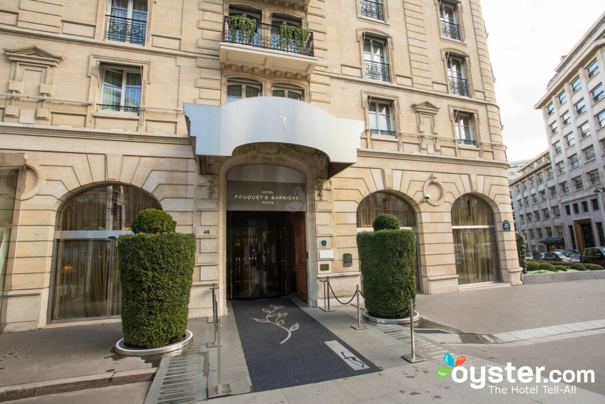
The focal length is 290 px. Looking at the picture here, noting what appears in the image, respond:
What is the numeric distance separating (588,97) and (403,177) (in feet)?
141

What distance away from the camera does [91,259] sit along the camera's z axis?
8.34m

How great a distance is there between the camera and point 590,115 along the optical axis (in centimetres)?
3681

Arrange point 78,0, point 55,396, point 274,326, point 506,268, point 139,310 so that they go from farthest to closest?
point 506,268 → point 78,0 → point 274,326 → point 139,310 → point 55,396

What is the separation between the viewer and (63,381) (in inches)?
179

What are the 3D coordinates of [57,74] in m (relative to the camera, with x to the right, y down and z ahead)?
(-7.27, -3.78, 8.62)

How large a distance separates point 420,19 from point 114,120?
1358cm

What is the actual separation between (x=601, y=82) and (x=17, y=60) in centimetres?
5208

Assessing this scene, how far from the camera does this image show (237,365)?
5121 millimetres

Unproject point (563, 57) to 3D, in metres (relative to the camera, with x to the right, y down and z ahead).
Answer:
(39.41, -21.73, 43.84)

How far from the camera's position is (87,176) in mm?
8344

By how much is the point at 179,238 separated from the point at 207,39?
7.45 m

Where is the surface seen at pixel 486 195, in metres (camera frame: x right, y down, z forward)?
(8.12, -0.29, 12.83)

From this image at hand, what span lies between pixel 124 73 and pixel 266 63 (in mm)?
4607

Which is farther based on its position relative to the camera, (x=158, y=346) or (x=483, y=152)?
(x=483, y=152)

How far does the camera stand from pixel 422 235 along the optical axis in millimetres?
11461

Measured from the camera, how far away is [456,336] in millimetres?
6641

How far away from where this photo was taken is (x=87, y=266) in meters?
8.30

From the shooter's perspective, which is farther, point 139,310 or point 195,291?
point 195,291

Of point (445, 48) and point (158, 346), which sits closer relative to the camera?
point (158, 346)

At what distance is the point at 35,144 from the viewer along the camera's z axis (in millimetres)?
8086

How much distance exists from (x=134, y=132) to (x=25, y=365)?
6096mm

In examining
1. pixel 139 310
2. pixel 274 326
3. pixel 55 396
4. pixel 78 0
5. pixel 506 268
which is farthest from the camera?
pixel 506 268
